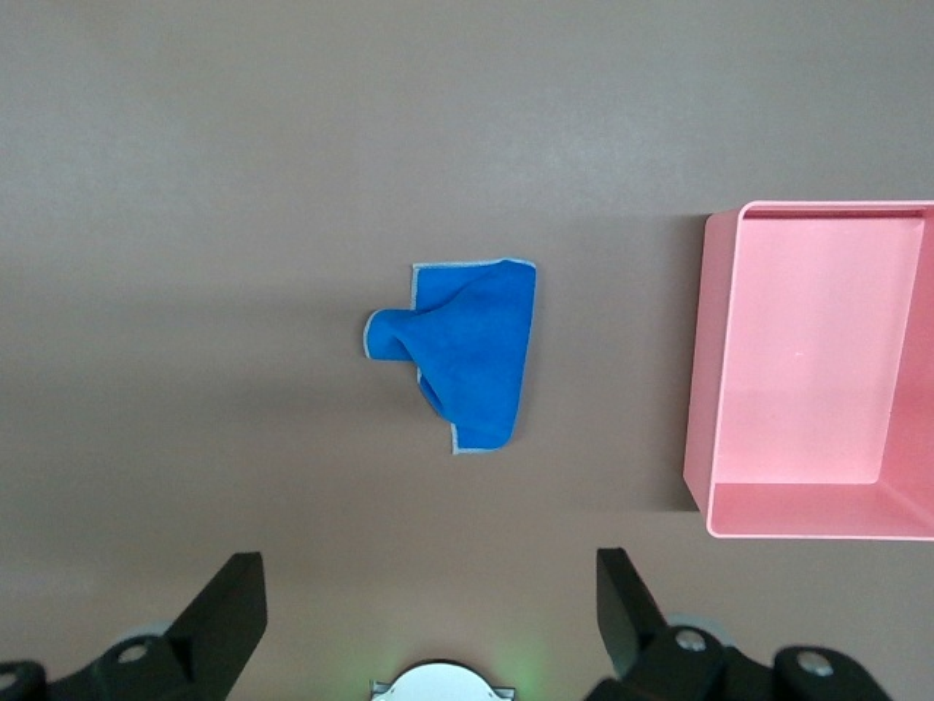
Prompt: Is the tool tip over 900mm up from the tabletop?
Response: no

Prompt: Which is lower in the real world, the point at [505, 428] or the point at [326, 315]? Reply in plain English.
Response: The point at [326, 315] is lower.

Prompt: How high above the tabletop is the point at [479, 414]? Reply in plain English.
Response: It's 30mm up.

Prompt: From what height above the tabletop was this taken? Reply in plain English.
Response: It's 609mm up.

